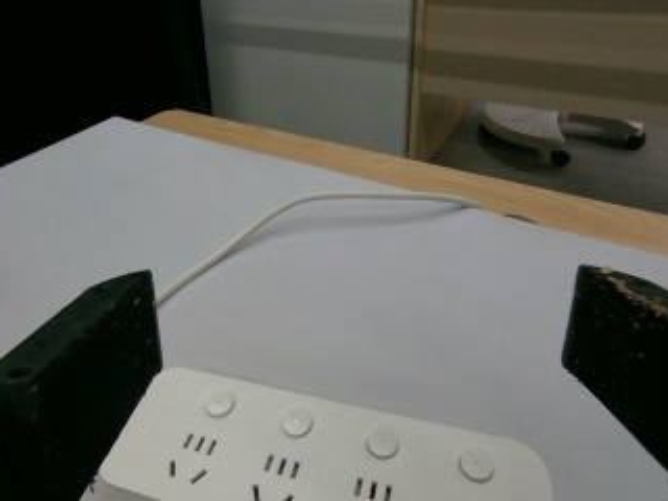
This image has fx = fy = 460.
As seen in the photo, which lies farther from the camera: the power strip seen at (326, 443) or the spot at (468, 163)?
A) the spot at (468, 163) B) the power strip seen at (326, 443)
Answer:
A
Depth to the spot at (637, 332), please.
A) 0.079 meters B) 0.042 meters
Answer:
A
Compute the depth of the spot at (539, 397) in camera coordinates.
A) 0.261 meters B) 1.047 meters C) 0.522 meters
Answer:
A
